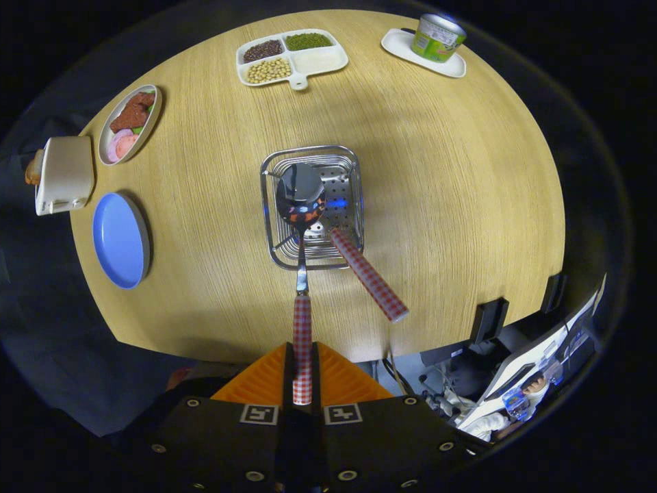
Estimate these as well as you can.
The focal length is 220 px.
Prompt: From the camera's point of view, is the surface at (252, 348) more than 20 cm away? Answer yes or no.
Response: Yes.

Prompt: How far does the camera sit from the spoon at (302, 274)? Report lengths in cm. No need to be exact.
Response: The distance between the camera and the spoon at (302, 274) comes out to 16 cm.

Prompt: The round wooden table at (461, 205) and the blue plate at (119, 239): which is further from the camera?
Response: When the round wooden table at (461, 205) and the blue plate at (119, 239) are compared by camera distance, the farther is the blue plate.

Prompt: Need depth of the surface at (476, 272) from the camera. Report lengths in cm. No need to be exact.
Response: The surface at (476, 272) is at a depth of 27 cm.

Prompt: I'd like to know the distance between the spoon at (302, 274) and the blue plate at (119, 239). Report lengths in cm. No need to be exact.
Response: The real-world distance between the spoon at (302, 274) and the blue plate at (119, 239) is approximately 41 cm.

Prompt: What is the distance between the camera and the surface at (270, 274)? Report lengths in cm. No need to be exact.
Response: The distance between the camera and the surface at (270, 274) comes out to 29 cm.

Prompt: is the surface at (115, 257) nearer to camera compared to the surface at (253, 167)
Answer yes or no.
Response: No.

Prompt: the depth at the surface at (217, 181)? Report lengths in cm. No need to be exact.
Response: The depth of the surface at (217, 181) is 27 cm.

